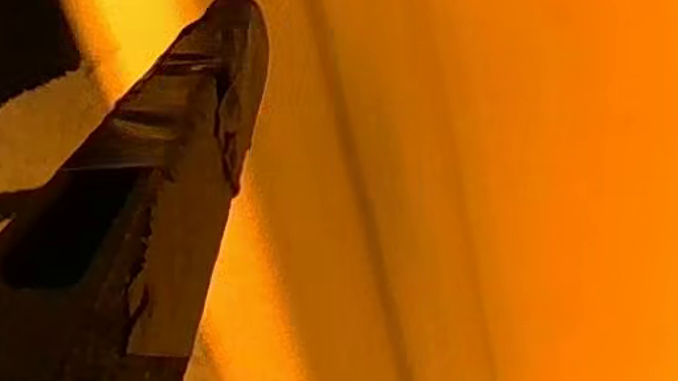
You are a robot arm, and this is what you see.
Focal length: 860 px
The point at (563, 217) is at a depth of 27.9 cm.
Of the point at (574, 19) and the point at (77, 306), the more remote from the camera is the point at (574, 19).
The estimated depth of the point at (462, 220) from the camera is 28.2 cm.
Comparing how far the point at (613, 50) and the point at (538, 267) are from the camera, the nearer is the point at (613, 50).
